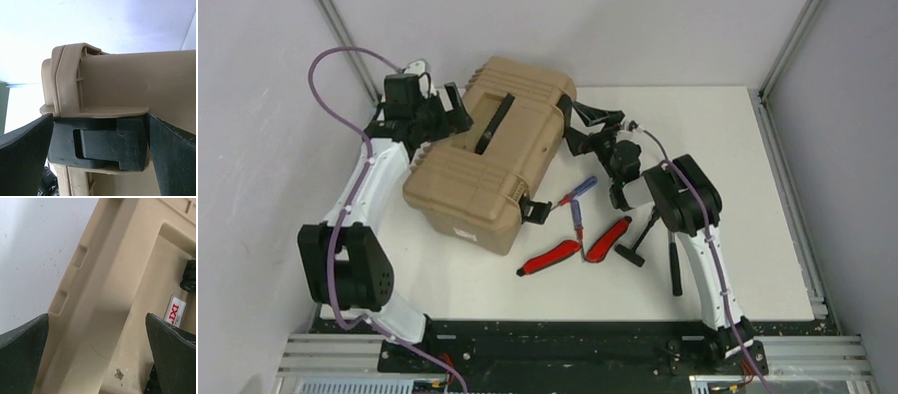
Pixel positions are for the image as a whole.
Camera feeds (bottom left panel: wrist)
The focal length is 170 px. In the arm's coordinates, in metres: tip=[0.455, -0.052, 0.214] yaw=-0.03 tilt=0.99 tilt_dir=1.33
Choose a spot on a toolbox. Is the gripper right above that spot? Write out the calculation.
Toolbox: at (132, 290)
Spot straight below the gripper: (96, 317)
Offset right in the image ≈ 0.029 m
Offset up in the image ≈ 0.022 m
Image right, in the arm's axes = (cos(yaw), sin(yaw)) = (cos(-0.03), sin(-0.03)) = (1.000, -0.030)
Image up, in the arm's axes = (-sin(yaw), cos(yaw)) = (0.030, 1.000)
Move = offset right × image right + offset up × image up = 0.029 × (1.000, -0.030) + 0.022 × (0.030, 1.000) = (0.030, 0.021) m
New position = tip + move = (0.455, -0.052) + (0.030, 0.021) = (0.485, -0.031) m
Length of the move = √(0.030² + 0.021²) = 0.037 m
Lined up (within 0.02 m)? 0.037 ≥ 0.02, so no
